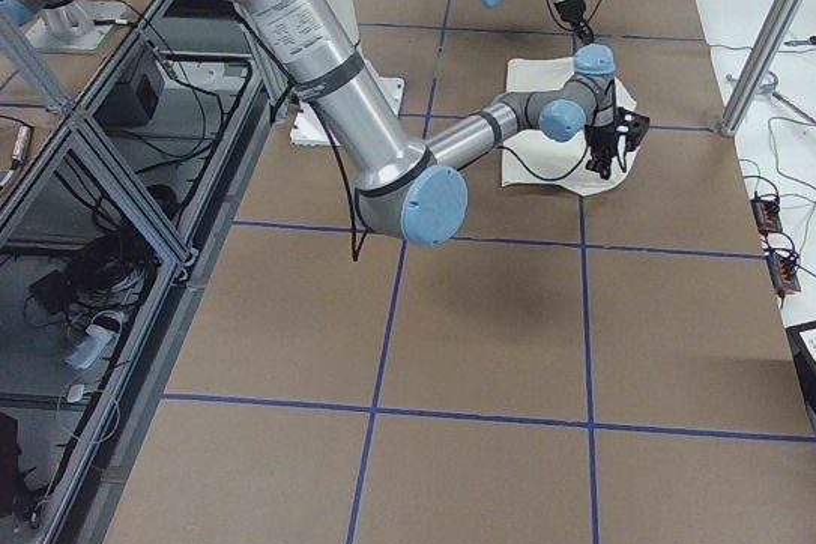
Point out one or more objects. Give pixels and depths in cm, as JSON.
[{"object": "green strap wristwatch", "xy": [812, 39], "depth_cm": 186.6}, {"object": "grabber reach tool", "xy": [770, 83], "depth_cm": 171.3}]
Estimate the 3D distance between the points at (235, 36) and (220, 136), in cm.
132.9
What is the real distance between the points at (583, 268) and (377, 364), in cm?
47.9
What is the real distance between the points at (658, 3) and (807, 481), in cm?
146.1
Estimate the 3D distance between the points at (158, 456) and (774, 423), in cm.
110.4
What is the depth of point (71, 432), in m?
1.721
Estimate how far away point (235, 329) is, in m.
1.118
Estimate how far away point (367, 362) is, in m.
1.079
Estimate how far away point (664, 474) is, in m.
0.960
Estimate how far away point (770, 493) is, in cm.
94.1
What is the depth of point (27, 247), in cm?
211.4
